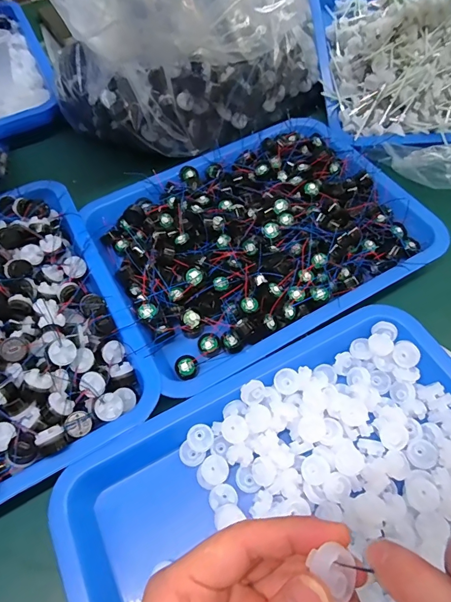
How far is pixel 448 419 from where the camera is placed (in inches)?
11.82

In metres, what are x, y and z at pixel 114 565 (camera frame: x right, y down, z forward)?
(-0.081, 0.192, 0.286)

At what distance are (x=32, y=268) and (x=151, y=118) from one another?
0.707 feet

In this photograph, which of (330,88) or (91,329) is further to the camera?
(330,88)

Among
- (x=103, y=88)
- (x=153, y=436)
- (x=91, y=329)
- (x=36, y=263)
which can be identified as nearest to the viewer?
(x=153, y=436)

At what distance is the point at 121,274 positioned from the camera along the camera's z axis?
39.8cm

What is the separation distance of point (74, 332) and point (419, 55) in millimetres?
496

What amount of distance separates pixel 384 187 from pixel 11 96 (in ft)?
1.697

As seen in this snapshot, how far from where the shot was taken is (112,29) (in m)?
0.400

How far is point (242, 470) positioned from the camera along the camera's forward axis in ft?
1.003

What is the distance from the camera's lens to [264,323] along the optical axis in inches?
13.85

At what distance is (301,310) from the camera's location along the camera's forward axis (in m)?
0.366

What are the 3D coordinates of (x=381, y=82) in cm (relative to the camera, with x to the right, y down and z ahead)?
(18.8, -26.3, 47.7)

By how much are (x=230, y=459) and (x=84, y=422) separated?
0.121 metres

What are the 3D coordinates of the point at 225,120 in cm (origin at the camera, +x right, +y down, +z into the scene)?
(0.0, -22.1, 49.0)

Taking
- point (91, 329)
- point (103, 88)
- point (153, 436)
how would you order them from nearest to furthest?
point (153, 436), point (91, 329), point (103, 88)

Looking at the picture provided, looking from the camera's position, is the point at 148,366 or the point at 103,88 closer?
the point at 148,366

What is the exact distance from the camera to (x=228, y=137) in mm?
507

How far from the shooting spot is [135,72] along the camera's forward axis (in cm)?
43.7

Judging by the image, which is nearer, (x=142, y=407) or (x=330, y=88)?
(x=142, y=407)

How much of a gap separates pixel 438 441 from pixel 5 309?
1.263 feet

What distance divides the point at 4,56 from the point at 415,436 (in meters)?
0.706

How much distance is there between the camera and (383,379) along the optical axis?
0.334m
